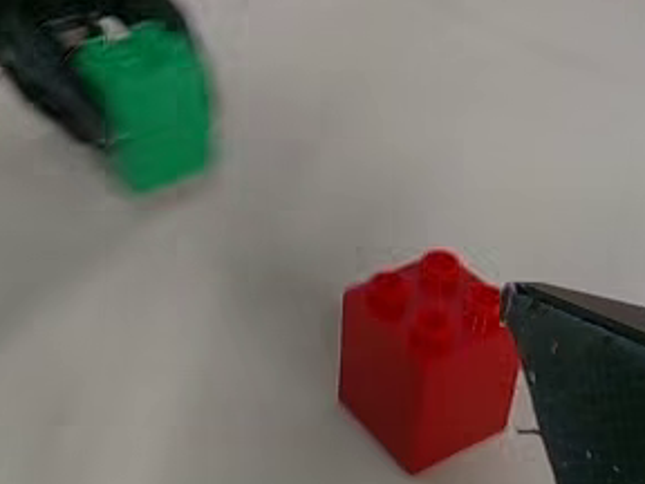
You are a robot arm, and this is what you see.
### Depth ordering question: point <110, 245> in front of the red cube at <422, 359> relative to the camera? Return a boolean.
false

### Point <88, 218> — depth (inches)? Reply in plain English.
From the viewpoint of this photo, point <88, 218> is 11.9 in away.

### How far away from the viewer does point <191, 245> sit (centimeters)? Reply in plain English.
From where the picture was taken, point <191, 245> is about 29.3 cm away.

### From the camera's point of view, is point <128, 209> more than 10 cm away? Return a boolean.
true

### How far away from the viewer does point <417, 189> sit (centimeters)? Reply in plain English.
From the lens, point <417, 189> is about 32.4 cm away.

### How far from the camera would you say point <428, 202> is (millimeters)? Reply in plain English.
Point <428, 202> has a depth from the camera of 317 mm.

